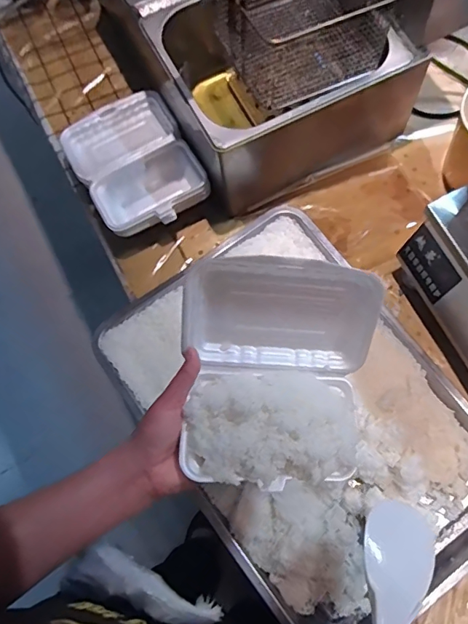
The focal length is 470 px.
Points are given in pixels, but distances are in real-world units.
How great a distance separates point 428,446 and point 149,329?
44.1 cm

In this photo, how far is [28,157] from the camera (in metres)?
1.755

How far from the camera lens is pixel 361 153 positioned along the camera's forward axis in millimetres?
823

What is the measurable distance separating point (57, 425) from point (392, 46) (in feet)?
4.331

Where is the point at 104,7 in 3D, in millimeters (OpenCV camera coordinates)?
(-233, -553, 971)

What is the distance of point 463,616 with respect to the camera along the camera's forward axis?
1.876ft

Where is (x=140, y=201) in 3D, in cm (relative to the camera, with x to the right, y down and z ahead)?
(-14.9, -17.5, 80.8)

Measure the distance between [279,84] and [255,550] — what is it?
2.191ft

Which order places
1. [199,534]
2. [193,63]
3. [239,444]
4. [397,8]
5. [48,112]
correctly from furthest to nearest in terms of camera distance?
[199,534], [48,112], [193,63], [397,8], [239,444]

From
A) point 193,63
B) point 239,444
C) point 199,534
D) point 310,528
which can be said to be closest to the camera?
point 239,444

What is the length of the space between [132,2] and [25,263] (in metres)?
1.098

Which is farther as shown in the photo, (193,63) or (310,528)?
(193,63)

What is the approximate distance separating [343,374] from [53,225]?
1374 millimetres

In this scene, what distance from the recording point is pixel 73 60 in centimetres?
94.4

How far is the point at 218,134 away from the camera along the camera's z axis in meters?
0.676

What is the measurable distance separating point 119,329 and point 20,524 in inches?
13.78

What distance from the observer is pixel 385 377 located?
2.165 ft

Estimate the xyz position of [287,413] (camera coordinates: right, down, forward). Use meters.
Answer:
(0.051, 0.097, 0.434)

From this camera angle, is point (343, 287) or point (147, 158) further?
point (147, 158)

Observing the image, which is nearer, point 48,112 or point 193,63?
point 193,63

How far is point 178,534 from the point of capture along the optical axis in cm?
129.8

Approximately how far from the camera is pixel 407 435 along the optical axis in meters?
0.615

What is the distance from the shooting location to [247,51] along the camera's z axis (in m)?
0.681
